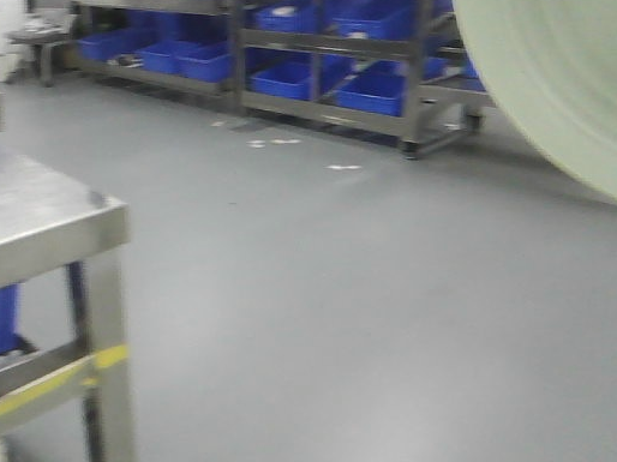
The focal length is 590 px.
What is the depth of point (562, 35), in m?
0.248
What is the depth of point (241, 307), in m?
1.840
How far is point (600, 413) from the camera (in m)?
1.364
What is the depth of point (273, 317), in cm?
180.0
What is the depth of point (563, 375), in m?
1.490
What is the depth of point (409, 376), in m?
1.516
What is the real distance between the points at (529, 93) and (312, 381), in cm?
132.8
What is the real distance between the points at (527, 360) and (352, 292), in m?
0.586
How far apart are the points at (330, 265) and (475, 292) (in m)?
0.497
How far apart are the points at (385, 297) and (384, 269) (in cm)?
14.6
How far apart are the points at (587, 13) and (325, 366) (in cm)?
139.2
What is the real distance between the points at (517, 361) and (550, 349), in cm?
9.9
